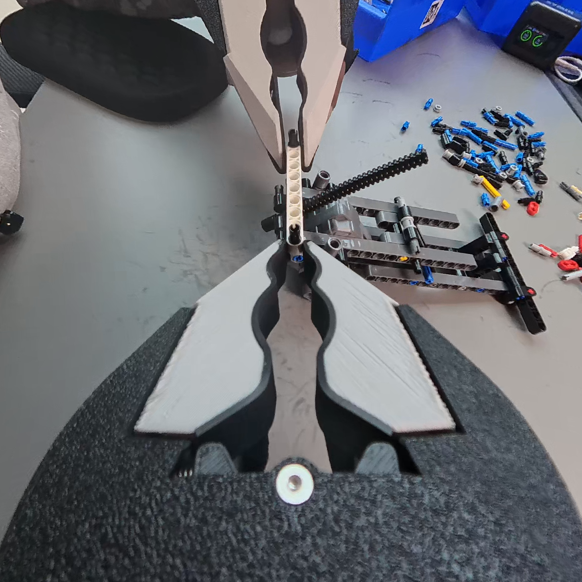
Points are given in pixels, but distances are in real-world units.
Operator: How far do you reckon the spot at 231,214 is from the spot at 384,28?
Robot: approx. 282 mm
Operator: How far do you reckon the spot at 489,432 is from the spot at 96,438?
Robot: approx. 76 mm
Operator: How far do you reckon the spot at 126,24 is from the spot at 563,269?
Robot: approx. 437 mm
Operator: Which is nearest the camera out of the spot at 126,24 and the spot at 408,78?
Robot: the spot at 126,24
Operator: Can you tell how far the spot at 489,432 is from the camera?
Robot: approx. 64 mm
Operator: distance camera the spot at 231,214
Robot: approx. 231 mm
